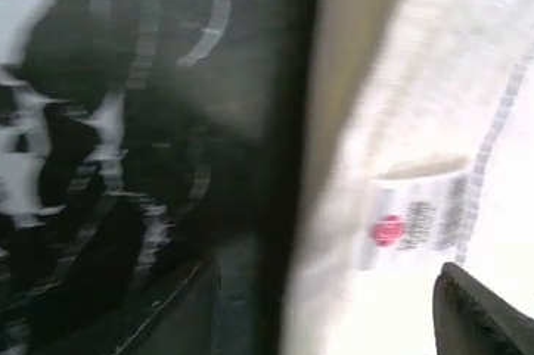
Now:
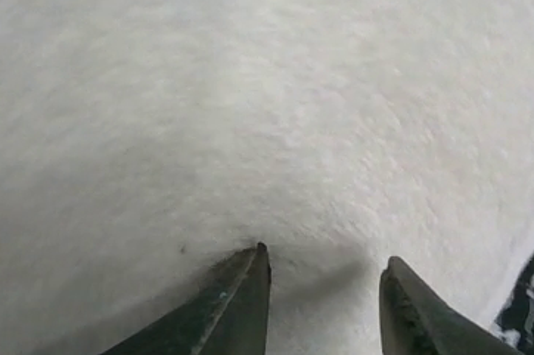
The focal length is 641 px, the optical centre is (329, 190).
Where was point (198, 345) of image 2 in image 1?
on the gripper
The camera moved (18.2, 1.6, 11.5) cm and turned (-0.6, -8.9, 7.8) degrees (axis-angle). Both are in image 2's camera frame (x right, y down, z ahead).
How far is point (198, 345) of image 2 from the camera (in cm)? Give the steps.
Same point in image 1: it moves with the camera, so can't triangulate
Depth ≈ 9.1 cm
